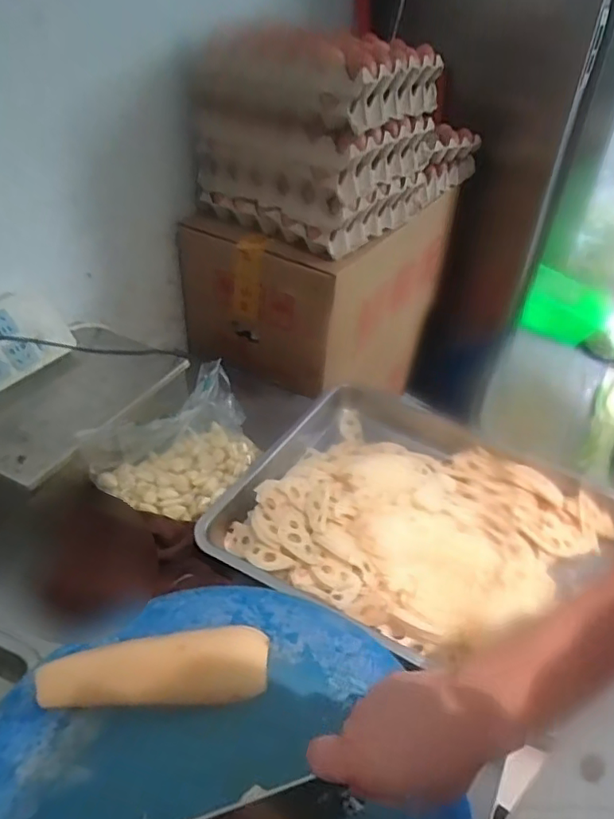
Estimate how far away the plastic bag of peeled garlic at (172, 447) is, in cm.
72.0
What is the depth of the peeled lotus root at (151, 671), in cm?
51.0
